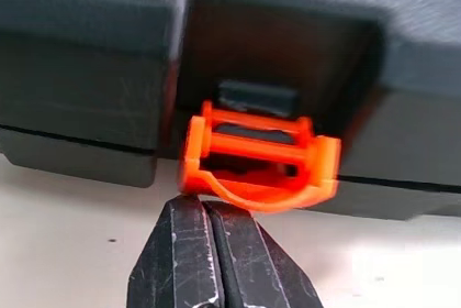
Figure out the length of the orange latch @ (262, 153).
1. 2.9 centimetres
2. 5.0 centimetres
1. 2.9 centimetres

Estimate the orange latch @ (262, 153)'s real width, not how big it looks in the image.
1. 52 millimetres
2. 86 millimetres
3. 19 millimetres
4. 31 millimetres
3. 19 millimetres

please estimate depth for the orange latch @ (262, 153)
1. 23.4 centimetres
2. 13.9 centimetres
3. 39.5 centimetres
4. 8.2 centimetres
4. 8.2 centimetres

